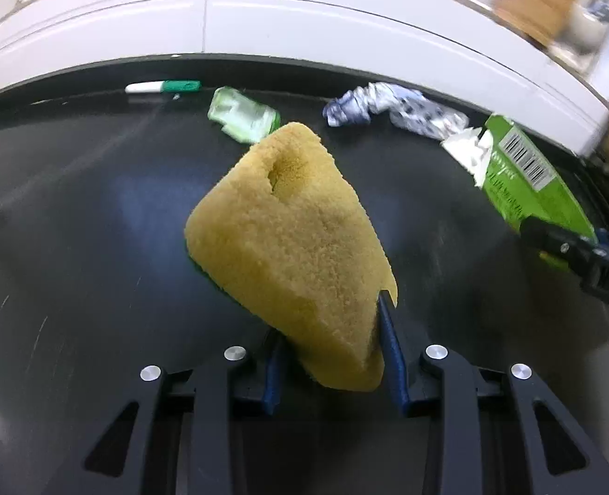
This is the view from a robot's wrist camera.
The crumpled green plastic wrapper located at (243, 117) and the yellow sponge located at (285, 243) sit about 7.3 inches from each other.
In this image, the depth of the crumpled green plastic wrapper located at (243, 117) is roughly 8.9 inches.
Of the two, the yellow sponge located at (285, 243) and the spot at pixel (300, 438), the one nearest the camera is the yellow sponge located at (285, 243).
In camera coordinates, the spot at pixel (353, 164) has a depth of 9.4 inches.
